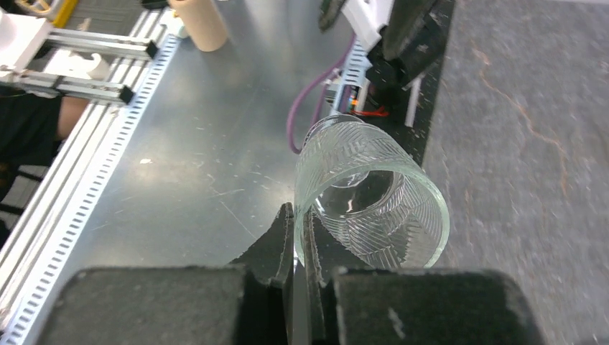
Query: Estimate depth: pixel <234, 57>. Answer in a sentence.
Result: Pixel <234, 57> sits about 58.1 centimeters away.
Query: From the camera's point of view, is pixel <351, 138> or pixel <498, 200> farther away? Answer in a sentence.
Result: The more distant is pixel <498, 200>.
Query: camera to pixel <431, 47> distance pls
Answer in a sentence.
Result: Its depth is about 37.5 centimeters.
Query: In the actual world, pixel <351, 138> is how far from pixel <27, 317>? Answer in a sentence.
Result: My estimate is 57.3 centimeters.
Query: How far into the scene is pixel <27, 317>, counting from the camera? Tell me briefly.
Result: 45.6 centimeters.
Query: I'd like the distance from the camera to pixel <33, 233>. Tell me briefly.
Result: Approximately 50.9 centimeters.
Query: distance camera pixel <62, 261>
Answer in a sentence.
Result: The depth is 48.1 centimeters.
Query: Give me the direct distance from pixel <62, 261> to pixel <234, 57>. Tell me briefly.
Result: Just about 44.6 centimeters.
